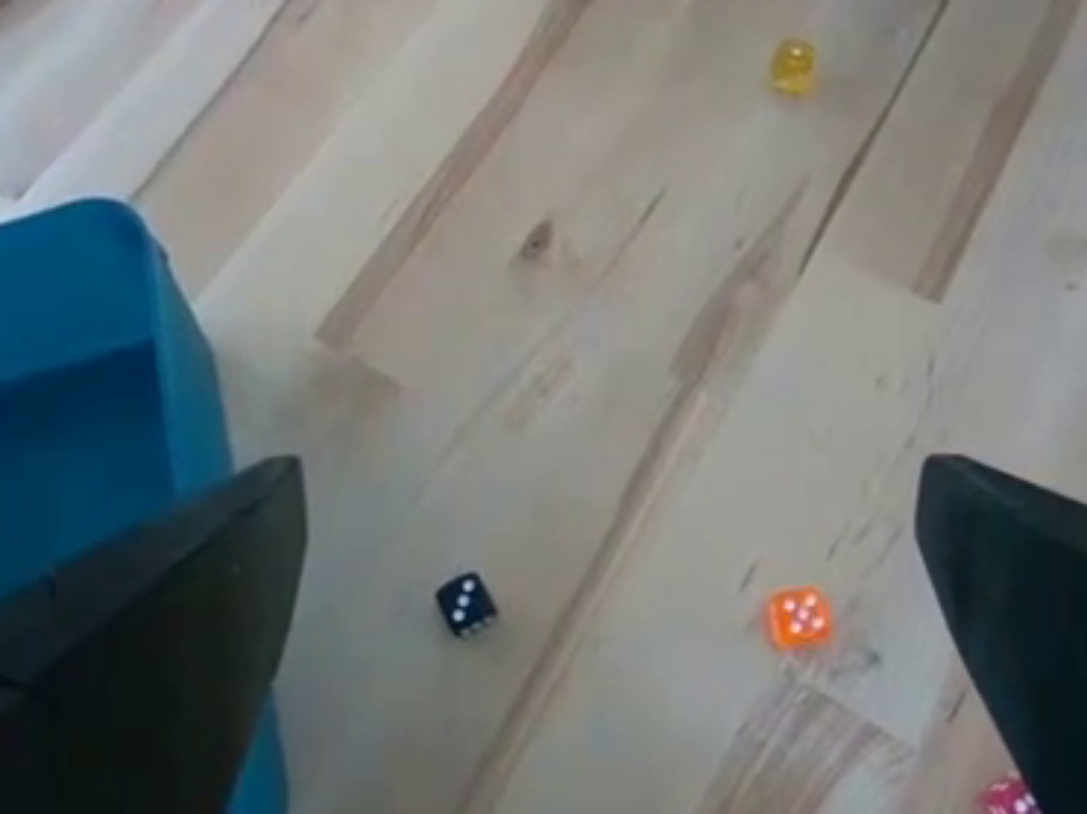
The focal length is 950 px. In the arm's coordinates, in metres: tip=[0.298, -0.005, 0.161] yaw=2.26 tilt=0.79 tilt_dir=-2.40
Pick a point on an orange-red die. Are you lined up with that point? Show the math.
Orange-red die: at (795, 607)
Going straight down, the gripper lands at: (607, 658)
Gap right in the image ≈ 0.054 m
Gap up in the image ≈ 0.012 m
Image right, in the arm's axes = (cos(yaw), sin(yaw)) = (cos(2.26), sin(2.26)) = (-0.636, 0.772)
Image up, in the arm's axes = (-sin(yaw), cos(yaw)) = (-0.772, -0.636)
Move = gap right * image right + gap up * image up = 0.054 * (-0.636, 0.772) + 0.012 * (-0.772, -0.636) = (-0.044, 0.034) m
New position = tip + move = (0.298, -0.005) + (-0.044, 0.034) = (0.254, 0.029) m
Distance to move = sqrt((-0.044)^2 + 0.034^2) = 0.056 m
Lined up (within 0.02 m)? 0.056 >= 0.02, so no
